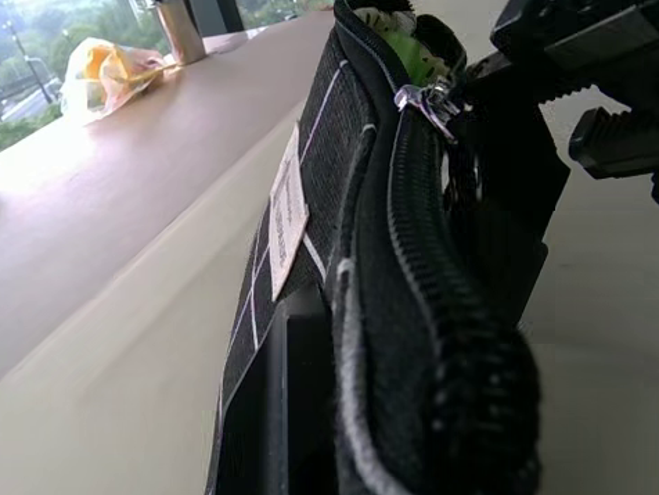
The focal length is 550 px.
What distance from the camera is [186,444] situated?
0.505 feet

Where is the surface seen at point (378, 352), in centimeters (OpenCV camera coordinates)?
(0.6, 1.3, 6.9)

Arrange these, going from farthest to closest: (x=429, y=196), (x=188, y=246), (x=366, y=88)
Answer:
(x=188, y=246) > (x=366, y=88) > (x=429, y=196)

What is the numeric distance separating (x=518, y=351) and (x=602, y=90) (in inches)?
3.29

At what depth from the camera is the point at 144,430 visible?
6.38 inches

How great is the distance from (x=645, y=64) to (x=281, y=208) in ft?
0.273

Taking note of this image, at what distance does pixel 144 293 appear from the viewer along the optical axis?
23.1 centimetres

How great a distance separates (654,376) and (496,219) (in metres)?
0.056

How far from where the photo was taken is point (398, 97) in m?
0.099

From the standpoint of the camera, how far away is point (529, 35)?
0.378ft

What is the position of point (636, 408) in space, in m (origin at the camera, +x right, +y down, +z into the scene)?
(0.074, 0.039, 0.134)

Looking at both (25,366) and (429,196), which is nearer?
(429,196)

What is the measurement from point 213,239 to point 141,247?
0.135 ft

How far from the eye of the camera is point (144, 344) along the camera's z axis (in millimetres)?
200

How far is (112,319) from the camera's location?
0.723 feet

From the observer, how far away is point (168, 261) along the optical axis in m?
0.249

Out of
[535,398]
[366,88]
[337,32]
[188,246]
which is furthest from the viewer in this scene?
[188,246]

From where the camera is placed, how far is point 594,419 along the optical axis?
0.442 ft

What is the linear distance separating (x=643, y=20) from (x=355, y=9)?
0.063 metres

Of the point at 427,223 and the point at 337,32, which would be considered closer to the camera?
the point at 427,223

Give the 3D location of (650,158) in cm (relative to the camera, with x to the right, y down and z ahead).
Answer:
(6.6, -1.8, 11.8)

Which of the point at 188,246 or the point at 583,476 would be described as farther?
the point at 188,246

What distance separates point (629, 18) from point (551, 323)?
8.9 centimetres
